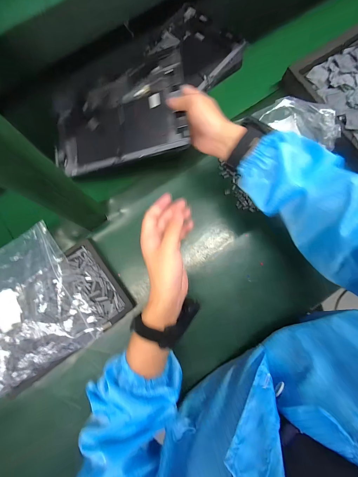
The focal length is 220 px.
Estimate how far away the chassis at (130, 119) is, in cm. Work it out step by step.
Endpoints: (57, 157), (186, 119)
Physical size: about 23.5 cm
Apparent size = sqrt((186 - 57)^2 + (157 - 119)^2) = 134 px
Depth = focal length * physical size / apparent size = 220 * 23.5 / 134 = 38.6 cm
